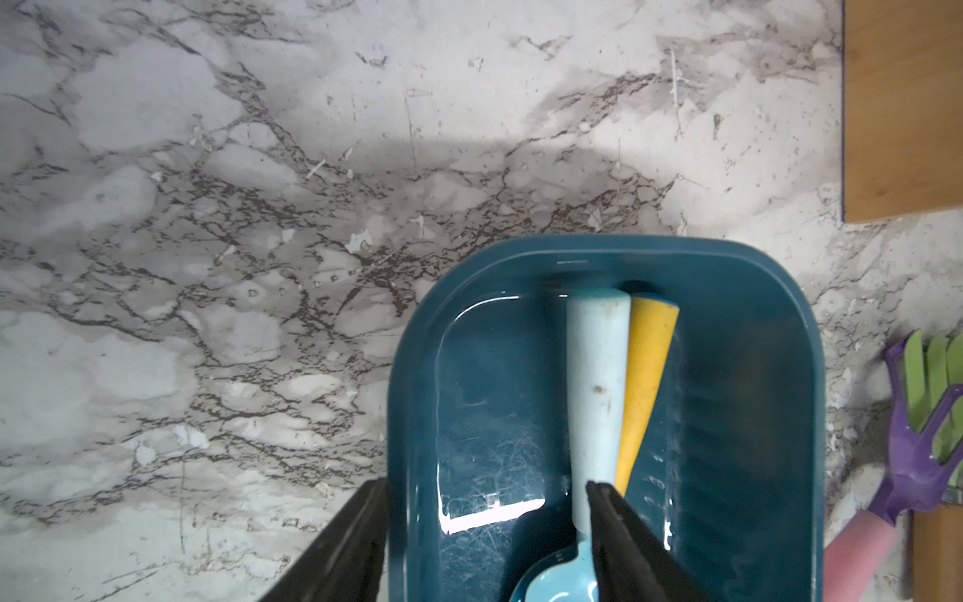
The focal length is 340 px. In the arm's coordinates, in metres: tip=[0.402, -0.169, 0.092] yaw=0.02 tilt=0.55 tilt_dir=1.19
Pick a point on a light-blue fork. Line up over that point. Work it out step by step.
Light-blue fork: at (597, 375)
Spot straight below the gripper: (452, 425)
Offset right in the image ~ 0.059 m
Offset up in the image ~ 0.024 m
Image right, in the arm's axes = (cos(yaw), sin(yaw)) = (cos(0.02), sin(0.02)) = (1.000, 0.020)
Image up, in the arm's axes = (-sin(yaw), cos(yaw)) = (-0.020, 1.000)
Move = offset right * image right + offset up * image up = 0.059 * (1.000, 0.020) + 0.024 * (-0.020, 1.000) = (0.059, 0.025) m
New position = tip + move = (0.402, -0.169) + (0.059, 0.025) = (0.461, -0.144) m
Length of the move = sqrt(0.059**2 + 0.025**2) = 0.064 m
Already lined up (within 0.02 m)? 0.064 >= 0.02, so no
